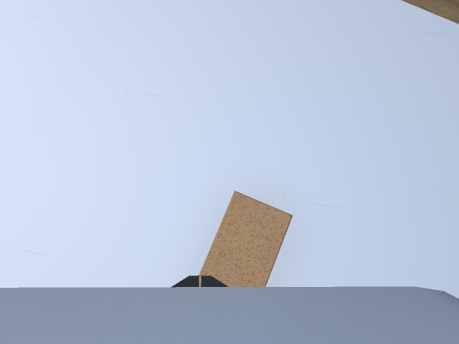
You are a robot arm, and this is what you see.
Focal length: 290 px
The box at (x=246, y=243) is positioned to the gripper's right.
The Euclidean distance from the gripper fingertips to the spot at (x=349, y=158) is 19 centimetres.
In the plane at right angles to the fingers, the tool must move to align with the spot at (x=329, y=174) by 12 centimetres to the right and 5 centimetres up.
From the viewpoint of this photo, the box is 22 centimetres away.
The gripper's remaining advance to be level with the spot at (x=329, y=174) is 12 centimetres.
